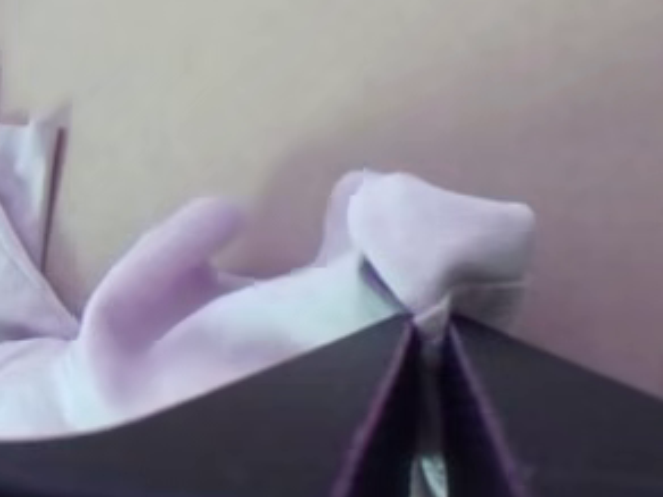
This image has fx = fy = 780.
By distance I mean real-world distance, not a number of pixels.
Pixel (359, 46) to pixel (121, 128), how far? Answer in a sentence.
The distance is about 0.129 m.

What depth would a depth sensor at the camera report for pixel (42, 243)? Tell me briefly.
Approximately 0.367 m.

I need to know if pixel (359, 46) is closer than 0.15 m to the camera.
no

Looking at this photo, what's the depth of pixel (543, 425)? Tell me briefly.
Maybe 0.062 m.

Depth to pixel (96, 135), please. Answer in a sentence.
Pixel (96, 135) sits about 0.370 m away.

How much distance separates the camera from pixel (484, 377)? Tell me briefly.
Close to 0.078 m.

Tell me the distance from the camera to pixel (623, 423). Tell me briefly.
Roughly 0.061 m.

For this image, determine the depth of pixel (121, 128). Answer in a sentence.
I'd say 0.362 m.

